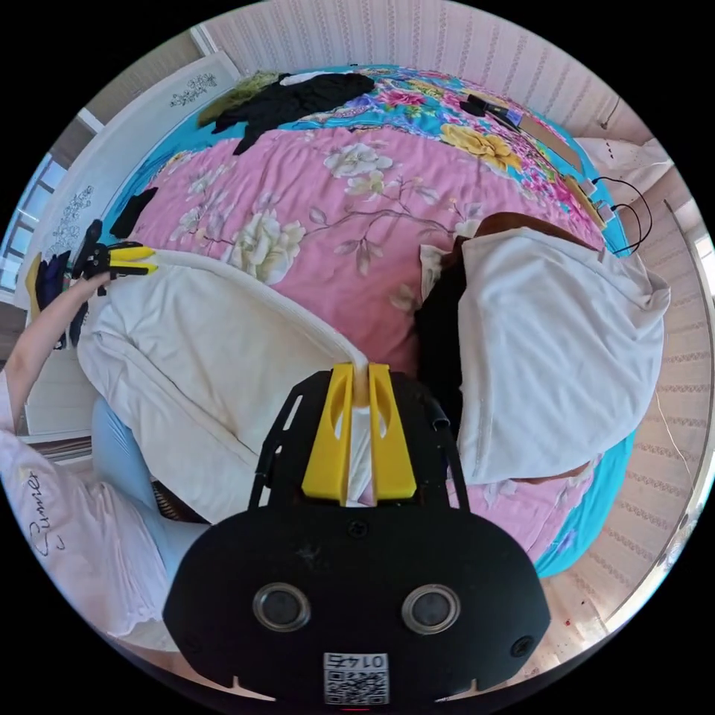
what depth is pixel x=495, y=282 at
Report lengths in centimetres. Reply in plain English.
The camera is separated from pixel x=495, y=282 by 16.1 cm.
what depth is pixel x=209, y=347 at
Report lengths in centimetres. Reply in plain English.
The camera is separated from pixel x=209, y=347 by 30.9 cm.
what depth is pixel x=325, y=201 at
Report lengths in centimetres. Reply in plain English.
The camera is separated from pixel x=325, y=201 by 31.8 cm.
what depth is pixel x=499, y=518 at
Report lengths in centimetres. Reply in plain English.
The camera is separated from pixel x=499, y=518 by 26.3 cm.
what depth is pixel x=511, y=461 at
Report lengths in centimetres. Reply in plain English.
The camera is separated from pixel x=511, y=461 by 13.6 cm.
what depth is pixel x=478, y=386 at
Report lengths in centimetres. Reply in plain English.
The camera is separated from pixel x=478, y=386 by 14.7 cm.
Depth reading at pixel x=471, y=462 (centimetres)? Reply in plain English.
From the lens, pixel x=471, y=462 is about 14.5 cm away.
